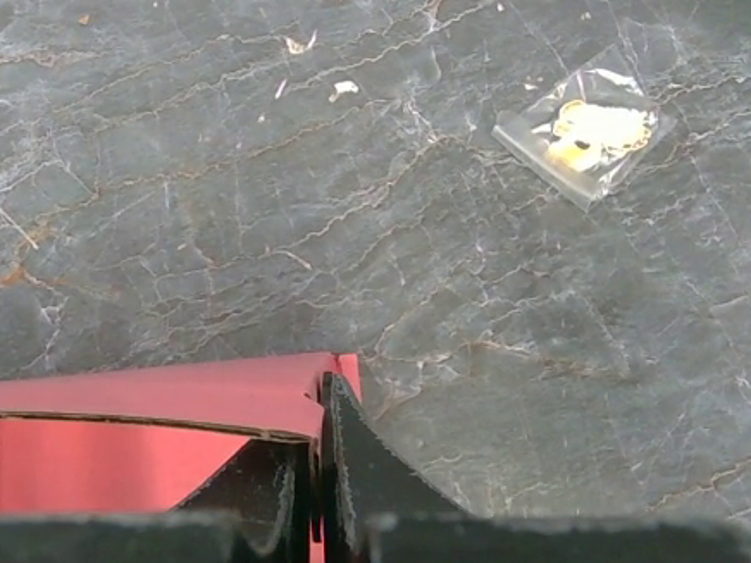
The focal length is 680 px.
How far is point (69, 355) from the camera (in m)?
0.226
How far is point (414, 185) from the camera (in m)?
0.230
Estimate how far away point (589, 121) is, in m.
0.218
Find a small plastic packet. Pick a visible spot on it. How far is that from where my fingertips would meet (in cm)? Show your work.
Where the fingertips would meet: pixel (315, 395), depth ≈ 14.9 cm
Small plastic packet: pixel (583, 138), depth ≈ 21.8 cm
Ahead = object depth - fingertip depth = 21.8 - 14.9 = 6.9 cm
Right of the fingertips ≈ 8.6 cm
Down from the fingertips ≈ -7.5 cm
Distance = sqrt(ahead^2 + right^2 + down^2) = sqrt(6.9^2 + 8.6^2 + (-7.5)^2) = 13.3 cm
